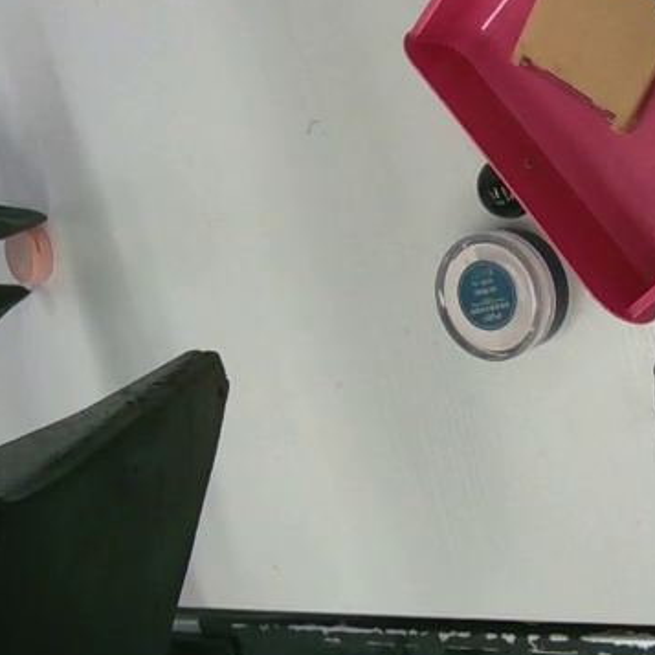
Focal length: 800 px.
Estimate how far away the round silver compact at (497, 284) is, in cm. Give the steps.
Physical size ≈ 6.1 cm
Endpoints: (473, 236), (530, 349)
Apparent size = √((530 − 473)² + (349 − 236)²) = 127 px
Distance from the camera = focal length × physical size / apparent size = 800 × 6.1 / 127 = 38.4 cm
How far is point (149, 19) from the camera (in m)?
0.556
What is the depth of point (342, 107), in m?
0.458
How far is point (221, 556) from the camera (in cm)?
60.5
